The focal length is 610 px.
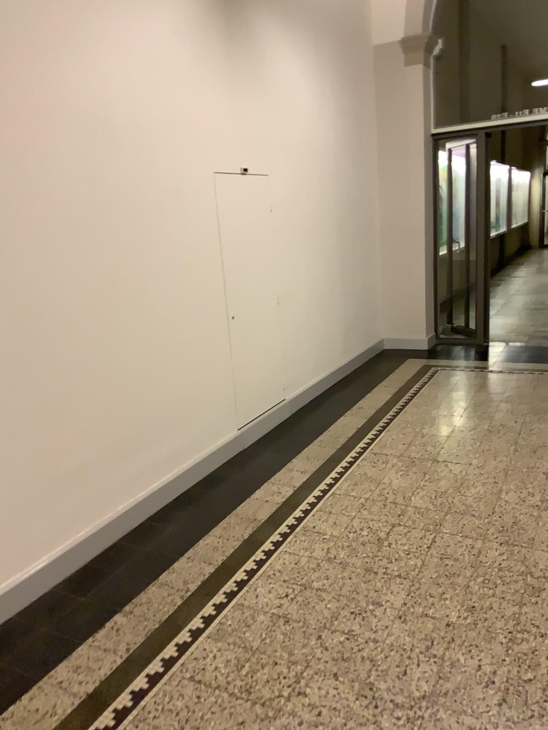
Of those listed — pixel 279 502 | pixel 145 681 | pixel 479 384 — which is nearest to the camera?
pixel 145 681

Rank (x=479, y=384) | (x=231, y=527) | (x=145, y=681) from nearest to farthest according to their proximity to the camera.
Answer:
1. (x=145, y=681)
2. (x=231, y=527)
3. (x=479, y=384)

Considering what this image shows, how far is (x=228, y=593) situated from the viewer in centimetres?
243

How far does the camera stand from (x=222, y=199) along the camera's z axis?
12.1 feet

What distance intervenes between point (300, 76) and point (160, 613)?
387cm

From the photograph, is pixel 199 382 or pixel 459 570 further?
pixel 199 382

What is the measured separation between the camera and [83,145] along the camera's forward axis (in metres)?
2.65

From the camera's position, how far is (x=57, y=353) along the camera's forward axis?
257cm

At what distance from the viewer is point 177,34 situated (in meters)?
3.19

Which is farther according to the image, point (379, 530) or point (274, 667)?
point (379, 530)

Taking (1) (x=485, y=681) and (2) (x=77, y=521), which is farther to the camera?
(2) (x=77, y=521)

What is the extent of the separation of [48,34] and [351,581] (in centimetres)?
254

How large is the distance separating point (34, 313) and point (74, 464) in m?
0.71

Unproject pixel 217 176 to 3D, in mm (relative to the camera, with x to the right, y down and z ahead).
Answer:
(-333, -1075, 3607)

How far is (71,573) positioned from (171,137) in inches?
86.8

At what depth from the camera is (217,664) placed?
2033 millimetres

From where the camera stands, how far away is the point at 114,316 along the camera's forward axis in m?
2.89

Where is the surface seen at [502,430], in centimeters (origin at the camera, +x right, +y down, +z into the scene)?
(148, 47, 389)

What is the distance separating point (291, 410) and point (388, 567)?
2.13 meters

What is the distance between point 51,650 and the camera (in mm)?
2162

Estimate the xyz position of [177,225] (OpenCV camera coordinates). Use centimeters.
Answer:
(-52, -72, 330)

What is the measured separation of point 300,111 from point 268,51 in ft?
1.82

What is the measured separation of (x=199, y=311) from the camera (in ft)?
11.6
